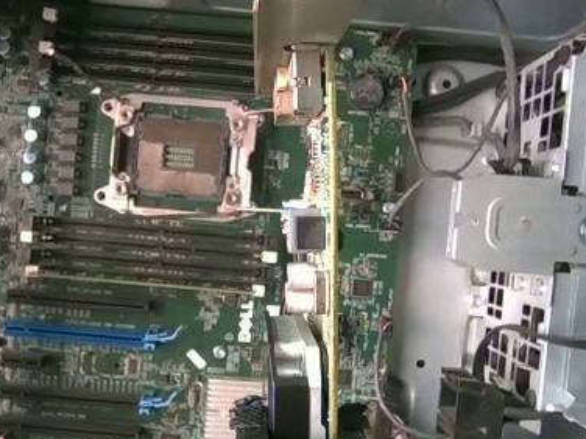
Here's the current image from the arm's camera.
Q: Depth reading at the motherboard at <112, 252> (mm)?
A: 382 mm.
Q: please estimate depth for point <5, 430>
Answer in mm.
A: 377 mm.
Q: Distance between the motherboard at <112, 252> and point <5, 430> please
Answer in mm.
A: 133 mm.
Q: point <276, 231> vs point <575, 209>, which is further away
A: Point <276, 231>.
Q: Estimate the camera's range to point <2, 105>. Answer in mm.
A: 383 mm.
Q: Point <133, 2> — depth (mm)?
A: 385 mm.
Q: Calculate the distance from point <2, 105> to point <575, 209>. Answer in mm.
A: 342 mm.
